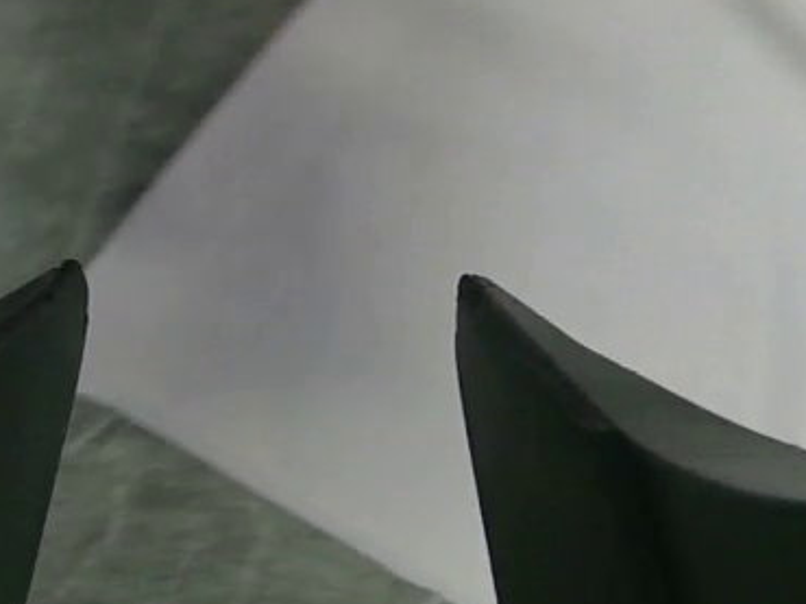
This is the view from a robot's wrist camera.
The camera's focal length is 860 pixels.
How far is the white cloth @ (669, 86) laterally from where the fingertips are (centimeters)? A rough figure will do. Probably 12 centimeters right.
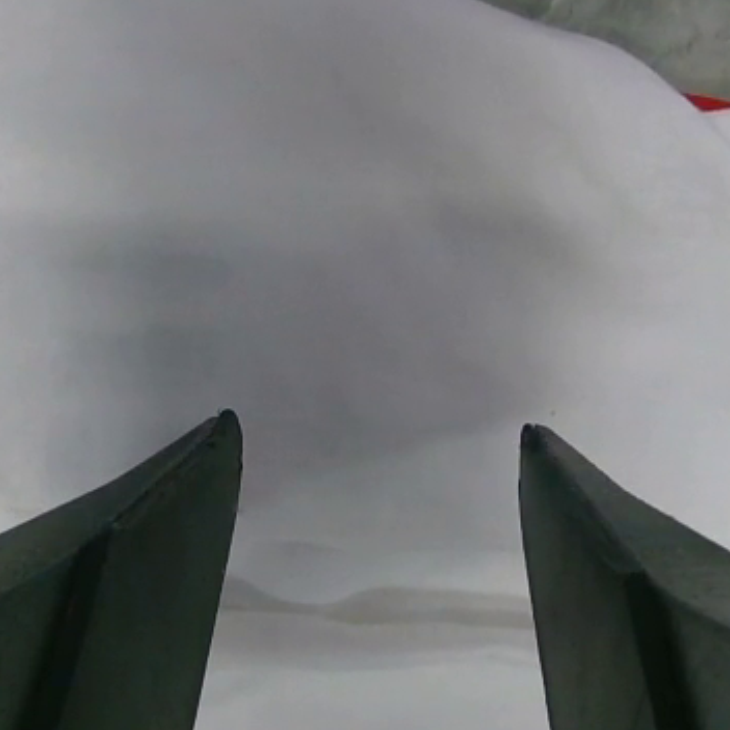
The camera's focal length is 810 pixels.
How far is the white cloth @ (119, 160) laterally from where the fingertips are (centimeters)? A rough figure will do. Probably 5 centimeters left.
